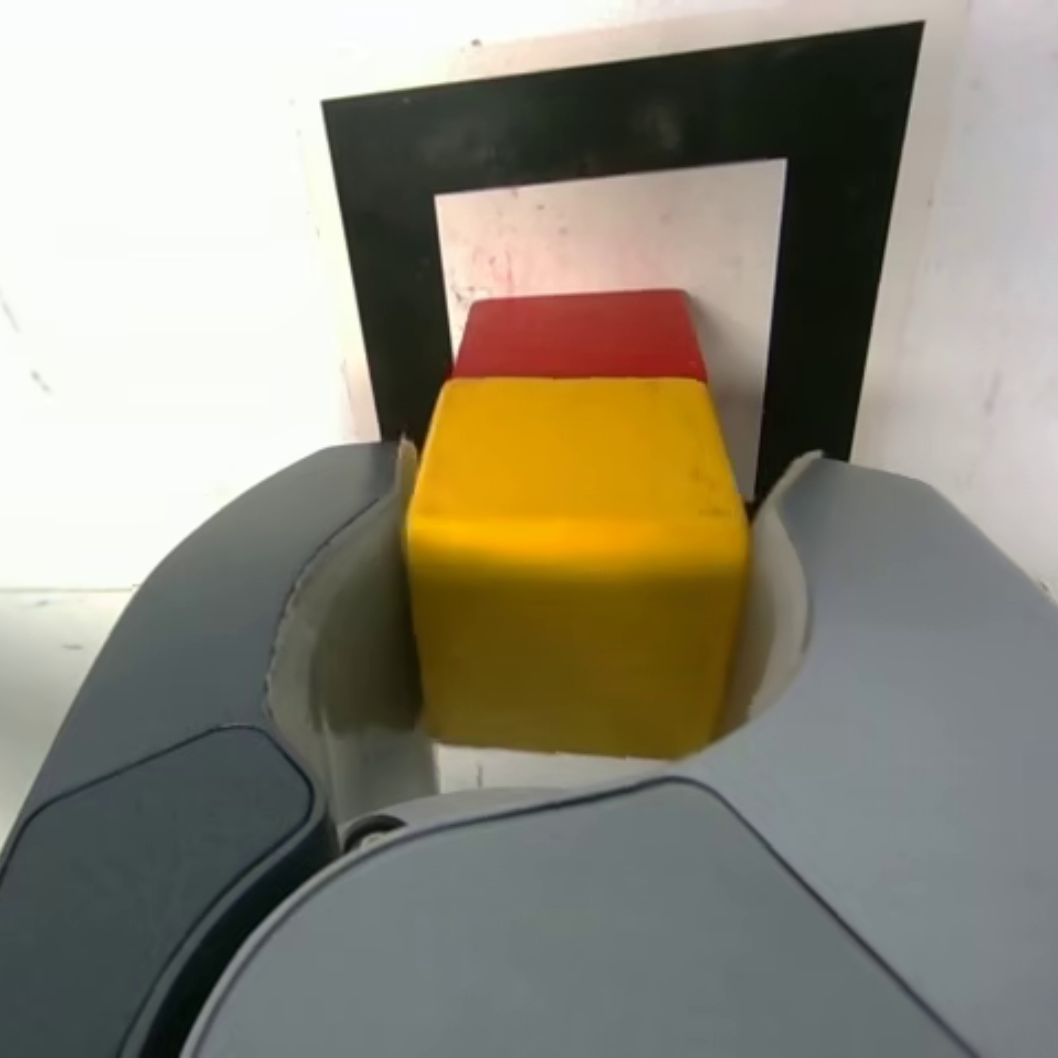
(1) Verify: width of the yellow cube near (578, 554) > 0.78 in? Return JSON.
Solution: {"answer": true}
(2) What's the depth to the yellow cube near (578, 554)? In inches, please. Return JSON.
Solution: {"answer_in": 3.9}
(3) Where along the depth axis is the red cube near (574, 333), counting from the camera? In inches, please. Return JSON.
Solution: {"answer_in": 5.8}
